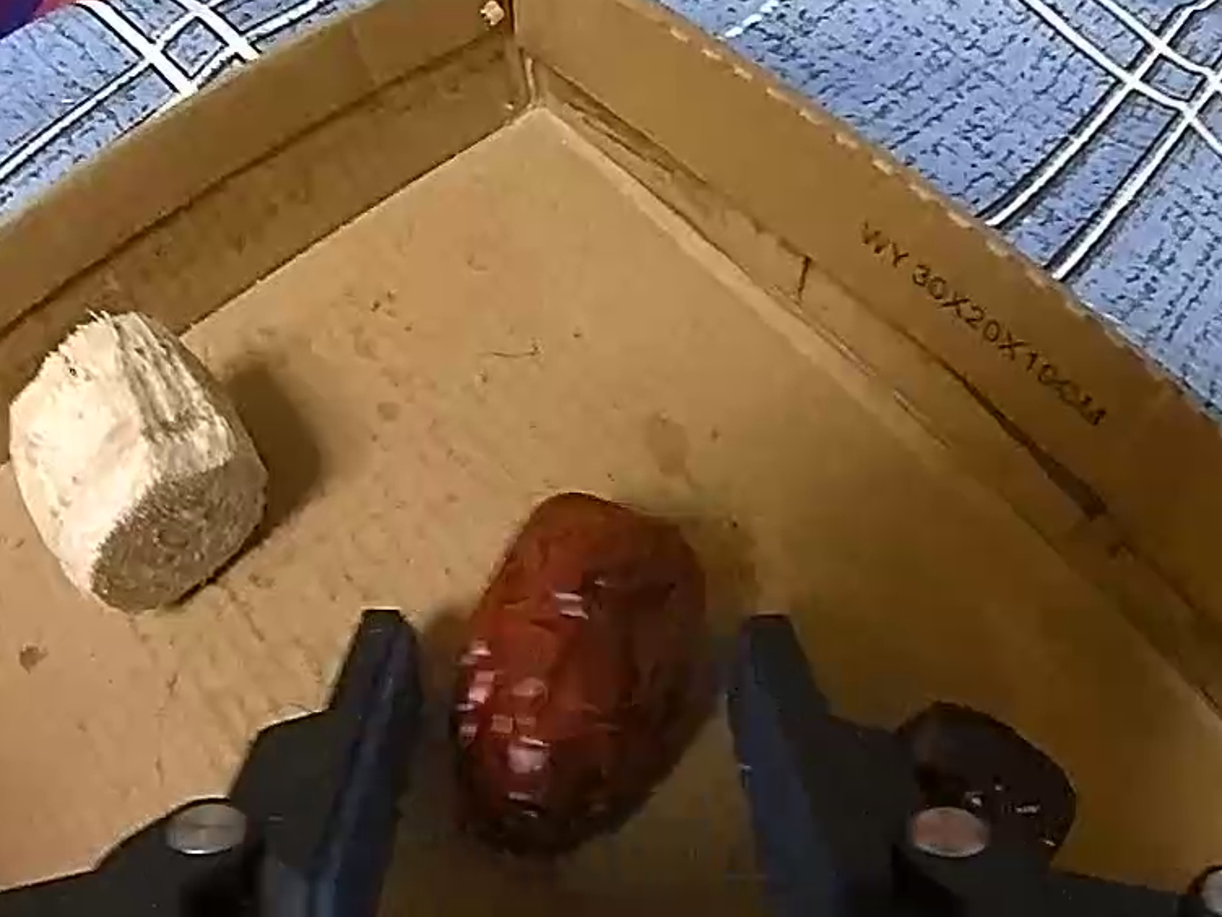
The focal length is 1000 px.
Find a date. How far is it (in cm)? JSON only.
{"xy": [579, 670], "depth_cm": 10.8}
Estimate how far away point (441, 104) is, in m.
0.175
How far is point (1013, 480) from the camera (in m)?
0.134
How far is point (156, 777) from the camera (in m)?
0.124
